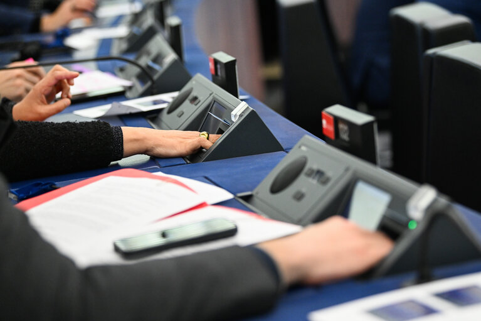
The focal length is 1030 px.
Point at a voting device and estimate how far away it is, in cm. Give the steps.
Location: (216, 120)
Opposite edges: (171, 102), (283, 149)
Span in the image = sqrt((283 - 171)^2 + (149 - 102)^2) = 121 px
Real span: about 19.2 cm
Distance = focal length * real span / span in the image = 1030 * 19.2 / 121 = 163.4 cm
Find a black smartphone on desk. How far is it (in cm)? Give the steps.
Location: (175, 237)
Opposite edges: (115, 249), (236, 226)
Span in the image = sqrt((236 - 115)^2 + (249 - 226)^2) = 123 px
Real span: about 14.0 cm
Distance = focal length * real span / span in the image = 1030 * 14.0 / 123 = 117.2 cm
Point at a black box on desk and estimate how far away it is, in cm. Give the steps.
Location: (351, 132)
Opposite edges: (323, 110), (378, 159)
Span in the image = sqrt((378 - 323)^2 + (159 - 110)^2) = 74 px
Real span: about 8.7 cm
Distance = focal length * real span / span in the image = 1030 * 8.7 / 74 = 121.1 cm
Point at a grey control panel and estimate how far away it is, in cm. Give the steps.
Location: (324, 186)
Opposite edges: (239, 196), (416, 188)
Span in the image = sqrt((416 - 239)^2 + (196 - 188)^2) = 177 px
Real span: about 21.2 cm
Distance = focal length * real span / span in the image = 1030 * 21.2 / 177 = 123.4 cm
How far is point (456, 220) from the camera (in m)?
1.068
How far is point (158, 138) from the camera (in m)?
1.610
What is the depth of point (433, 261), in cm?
107.3
